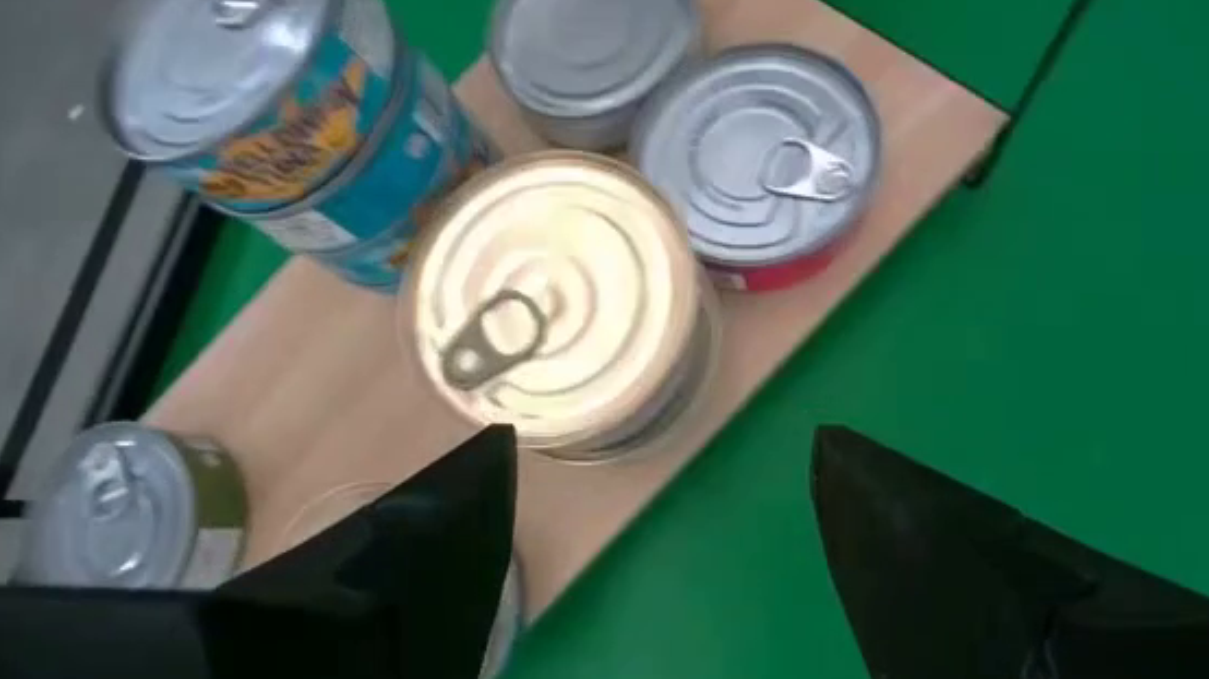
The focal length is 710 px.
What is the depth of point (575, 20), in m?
0.280
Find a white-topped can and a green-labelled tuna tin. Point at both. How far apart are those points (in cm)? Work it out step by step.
White-topped can: at (561, 322), depth: about 19.9 cm
Green-labelled tuna tin: at (138, 516), depth: about 28.7 cm
Gap in the image plane: about 19.3 cm
Depth gap = 28.7 - 19.9 = 8.8 cm
Distance = sqrt(gap in the image plane^2 + depth gap^2) = sqrt(19.3^2 + 8.8^2) = 21.2 cm
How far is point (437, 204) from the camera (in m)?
0.244
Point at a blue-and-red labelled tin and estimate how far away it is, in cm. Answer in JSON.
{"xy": [249, 73], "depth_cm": 18.8}
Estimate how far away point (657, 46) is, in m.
0.268
